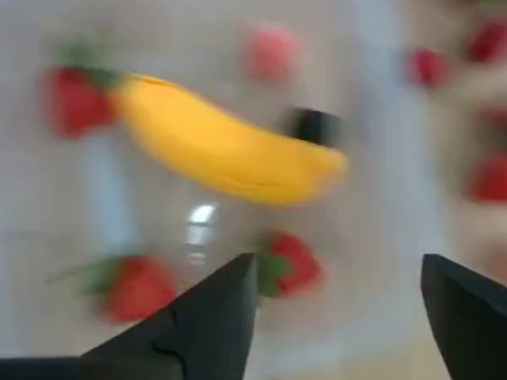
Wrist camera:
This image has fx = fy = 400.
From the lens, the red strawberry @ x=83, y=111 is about 7 in away.
